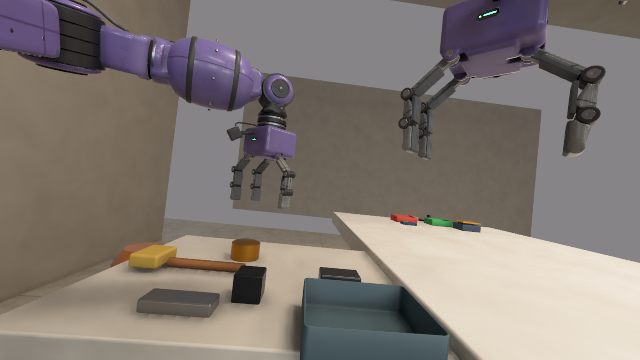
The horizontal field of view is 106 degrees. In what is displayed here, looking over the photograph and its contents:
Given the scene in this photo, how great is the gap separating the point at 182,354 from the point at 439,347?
384 mm

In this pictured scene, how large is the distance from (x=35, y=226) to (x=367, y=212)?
7431 millimetres

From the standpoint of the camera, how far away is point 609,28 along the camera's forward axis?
4507mm

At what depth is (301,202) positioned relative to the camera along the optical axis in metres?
8.073

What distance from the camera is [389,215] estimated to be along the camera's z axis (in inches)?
324.69

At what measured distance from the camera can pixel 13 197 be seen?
1.710 metres

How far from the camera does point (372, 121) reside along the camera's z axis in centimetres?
826.4

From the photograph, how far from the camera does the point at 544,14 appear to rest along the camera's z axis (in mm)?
215

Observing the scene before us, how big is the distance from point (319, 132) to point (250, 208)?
341.8 centimetres

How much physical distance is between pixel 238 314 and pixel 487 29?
1.847 ft

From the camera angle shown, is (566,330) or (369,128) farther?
(369,128)

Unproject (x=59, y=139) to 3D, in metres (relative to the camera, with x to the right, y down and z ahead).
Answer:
(-2.137, -0.332, 1.980)

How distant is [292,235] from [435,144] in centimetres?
622.8

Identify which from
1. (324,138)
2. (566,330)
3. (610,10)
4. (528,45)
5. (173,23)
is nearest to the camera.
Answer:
(528,45)

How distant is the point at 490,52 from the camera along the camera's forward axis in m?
0.248

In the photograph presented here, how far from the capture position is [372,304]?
1.729 feet

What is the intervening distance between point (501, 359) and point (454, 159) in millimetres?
9240

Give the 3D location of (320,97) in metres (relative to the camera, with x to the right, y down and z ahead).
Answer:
(0.017, -2.791, 8.168)

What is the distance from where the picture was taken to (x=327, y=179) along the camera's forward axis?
813.8 cm

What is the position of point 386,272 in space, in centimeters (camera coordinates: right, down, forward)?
(21.0, 29.2, 76.2)

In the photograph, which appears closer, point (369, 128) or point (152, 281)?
point (152, 281)

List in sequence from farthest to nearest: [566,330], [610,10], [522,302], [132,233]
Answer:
1. [610,10]
2. [132,233]
3. [522,302]
4. [566,330]

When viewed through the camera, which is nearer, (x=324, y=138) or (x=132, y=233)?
(x=132, y=233)
